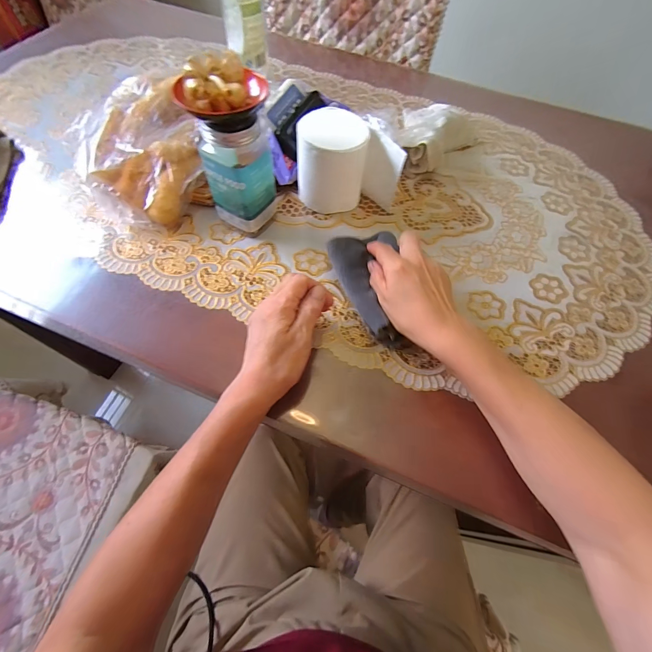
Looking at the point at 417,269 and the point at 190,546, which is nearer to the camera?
the point at 190,546

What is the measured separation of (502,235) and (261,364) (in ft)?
1.346

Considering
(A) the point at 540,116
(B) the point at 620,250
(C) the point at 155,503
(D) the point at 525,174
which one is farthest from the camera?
(A) the point at 540,116

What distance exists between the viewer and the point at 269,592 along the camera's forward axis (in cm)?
42.4

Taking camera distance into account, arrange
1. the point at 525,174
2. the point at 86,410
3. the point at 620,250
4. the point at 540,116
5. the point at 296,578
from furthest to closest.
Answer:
the point at 86,410 → the point at 540,116 → the point at 525,174 → the point at 620,250 → the point at 296,578

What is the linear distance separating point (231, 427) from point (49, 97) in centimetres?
73.9

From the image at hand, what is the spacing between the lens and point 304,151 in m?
0.420

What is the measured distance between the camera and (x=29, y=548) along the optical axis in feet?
1.802

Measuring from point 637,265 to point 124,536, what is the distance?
688 mm

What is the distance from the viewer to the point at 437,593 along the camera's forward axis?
1.525ft

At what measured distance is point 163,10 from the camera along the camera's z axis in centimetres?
84.6

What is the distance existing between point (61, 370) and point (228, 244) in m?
1.014

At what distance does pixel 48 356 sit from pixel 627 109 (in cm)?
250.1

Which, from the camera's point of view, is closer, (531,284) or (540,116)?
(531,284)

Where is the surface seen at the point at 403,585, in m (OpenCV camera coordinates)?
(0.113, 0.379, 0.475)

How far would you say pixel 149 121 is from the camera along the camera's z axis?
451mm

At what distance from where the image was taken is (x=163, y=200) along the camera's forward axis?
43.5 cm

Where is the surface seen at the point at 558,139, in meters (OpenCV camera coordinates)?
(0.532, -0.428, 0.743)

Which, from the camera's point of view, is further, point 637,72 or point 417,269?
point 637,72

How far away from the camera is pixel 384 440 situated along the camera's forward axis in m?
0.358

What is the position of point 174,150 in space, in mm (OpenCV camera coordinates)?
(-199, -231, 426)

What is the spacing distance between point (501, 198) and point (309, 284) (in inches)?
15.41

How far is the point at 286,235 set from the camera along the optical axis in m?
0.579
